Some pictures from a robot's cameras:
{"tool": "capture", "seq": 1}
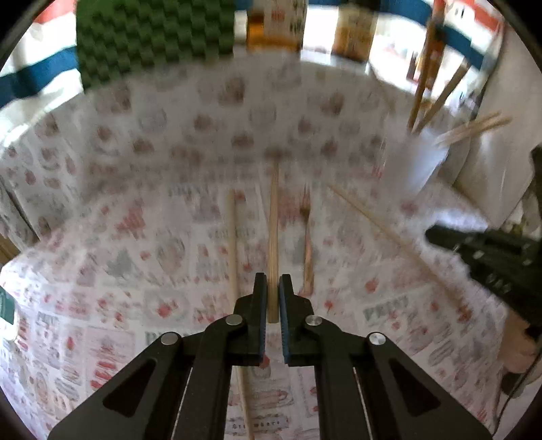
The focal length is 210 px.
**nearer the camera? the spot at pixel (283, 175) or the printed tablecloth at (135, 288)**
The printed tablecloth at (135, 288).

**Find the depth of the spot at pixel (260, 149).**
Approx. 26.8 cm.

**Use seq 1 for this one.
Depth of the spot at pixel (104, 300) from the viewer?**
Approx. 13.3 cm.

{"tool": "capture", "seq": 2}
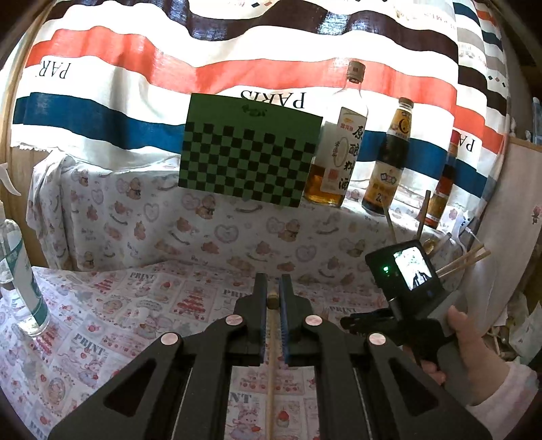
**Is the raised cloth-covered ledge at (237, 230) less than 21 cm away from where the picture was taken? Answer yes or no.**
No.

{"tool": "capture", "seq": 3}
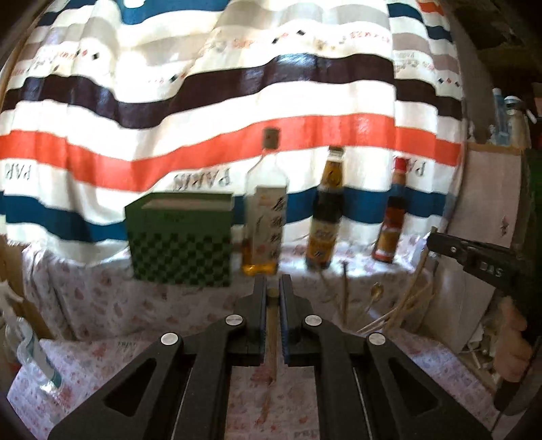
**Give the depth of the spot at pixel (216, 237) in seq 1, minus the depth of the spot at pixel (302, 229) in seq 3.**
-23.4 cm.

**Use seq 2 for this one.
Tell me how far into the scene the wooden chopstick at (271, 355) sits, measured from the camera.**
Approx. 21.5 cm.

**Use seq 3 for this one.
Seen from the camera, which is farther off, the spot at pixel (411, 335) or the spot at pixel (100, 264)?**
The spot at pixel (411, 335).

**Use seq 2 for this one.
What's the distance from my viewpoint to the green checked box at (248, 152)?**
Approx. 25.3 cm.

